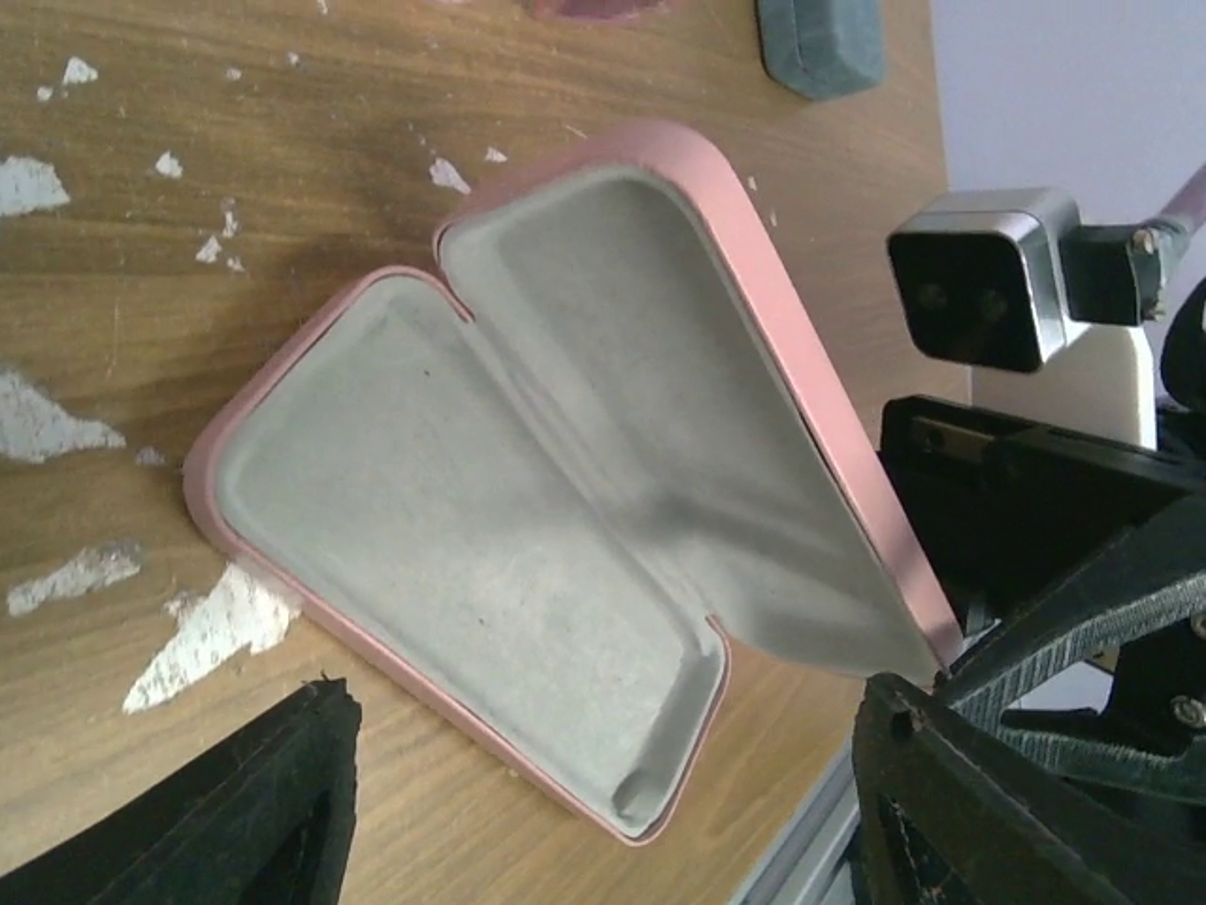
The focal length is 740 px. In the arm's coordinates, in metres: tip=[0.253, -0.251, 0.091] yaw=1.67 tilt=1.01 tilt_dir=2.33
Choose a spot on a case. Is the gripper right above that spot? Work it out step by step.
Case: pixel (571, 462)
Going straight down, the gripper lands at: (280, 663)
Gap right in the picture ≈ 0.074 m
Gap up in the picture ≈ 0.045 m
Picture right, in the arm's axes = (cos(yaw), sin(yaw)) = (cos(1.67), sin(1.67)) = (-0.099, 0.995)
Picture up, in the arm's axes = (-sin(yaw), cos(yaw)) = (-0.995, -0.099)
Move = gap right * picture right + gap up * picture up = 0.074 * (-0.099, 0.995) + 0.045 * (-0.995, -0.099) = (-0.052, 0.069) m
Target = tip + move = (0.253, -0.251) + (-0.052, 0.069) = (0.201, -0.182) m
Length of the move = sqrt((-0.052)^2 + 0.069^2) = 0.086 m
Lined up (within 0.02 m)? 0.086 >= 0.02, so no
